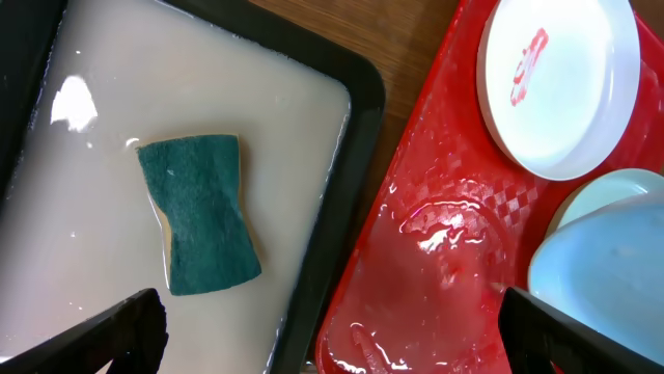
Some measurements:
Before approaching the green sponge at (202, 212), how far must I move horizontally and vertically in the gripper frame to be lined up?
Left by 75 mm / down by 24 mm.
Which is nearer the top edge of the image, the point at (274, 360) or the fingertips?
The fingertips.
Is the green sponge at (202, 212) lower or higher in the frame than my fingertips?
Higher.
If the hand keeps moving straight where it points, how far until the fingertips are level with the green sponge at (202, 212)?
94 mm.
